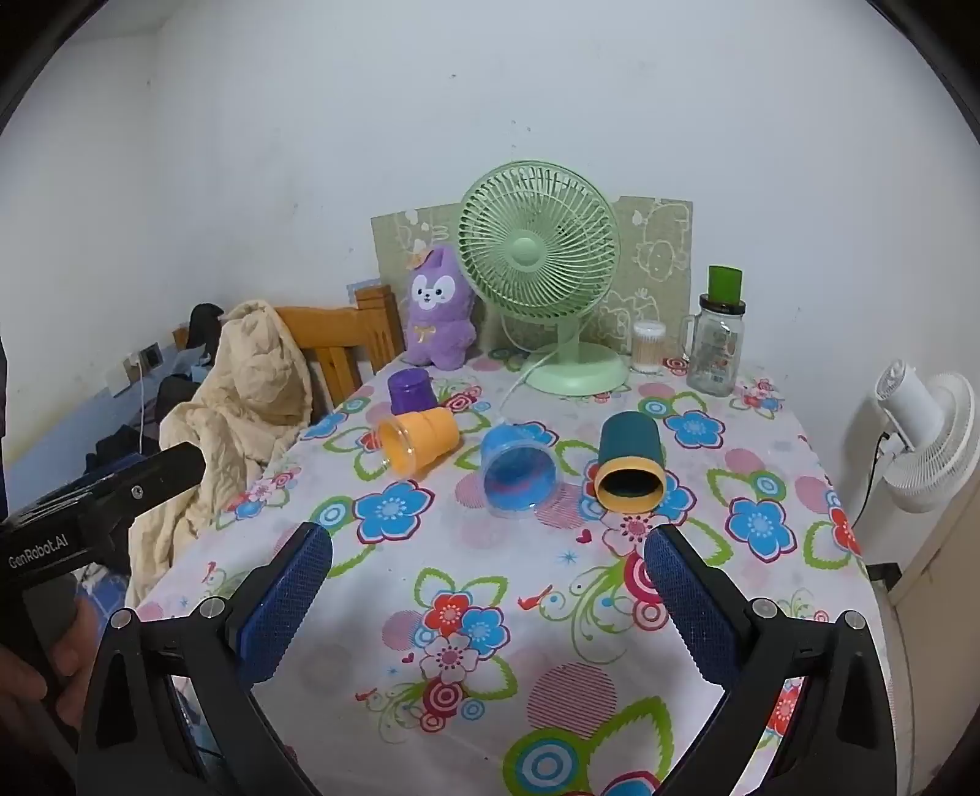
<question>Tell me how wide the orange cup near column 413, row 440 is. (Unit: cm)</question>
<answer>About 6.0 cm across.</answer>
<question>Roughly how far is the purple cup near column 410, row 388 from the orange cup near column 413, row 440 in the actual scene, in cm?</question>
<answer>I'd say 9.7 cm.</answer>
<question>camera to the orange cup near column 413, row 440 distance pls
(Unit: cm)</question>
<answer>The camera is 38.7 cm from the orange cup near column 413, row 440.</answer>
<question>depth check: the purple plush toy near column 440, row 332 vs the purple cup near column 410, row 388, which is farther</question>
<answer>The purple plush toy, I'd say.</answer>
